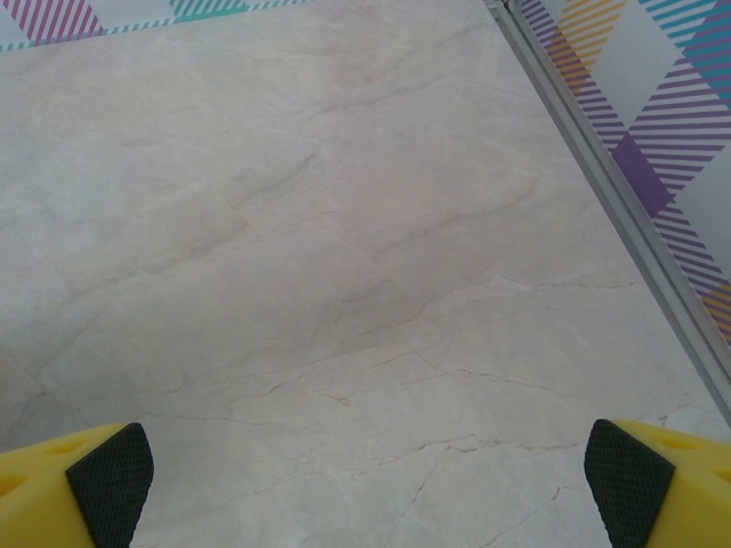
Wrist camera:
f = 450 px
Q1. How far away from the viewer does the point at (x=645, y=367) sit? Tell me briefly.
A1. Depth: 33.1 cm.

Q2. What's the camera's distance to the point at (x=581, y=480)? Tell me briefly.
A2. 29.8 cm or so.

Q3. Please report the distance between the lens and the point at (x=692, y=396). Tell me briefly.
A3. I'd say 32.0 cm.

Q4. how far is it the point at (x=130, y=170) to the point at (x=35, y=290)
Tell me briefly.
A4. approx 13.7 cm

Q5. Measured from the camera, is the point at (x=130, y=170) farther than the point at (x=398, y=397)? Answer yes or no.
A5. Yes.

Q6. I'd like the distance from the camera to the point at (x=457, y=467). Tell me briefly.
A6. 30.4 cm from the camera.

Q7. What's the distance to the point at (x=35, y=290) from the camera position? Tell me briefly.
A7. Roughly 37.4 cm.

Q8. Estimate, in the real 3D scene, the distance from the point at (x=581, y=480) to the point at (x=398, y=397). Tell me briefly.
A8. My estimate is 13.3 cm.

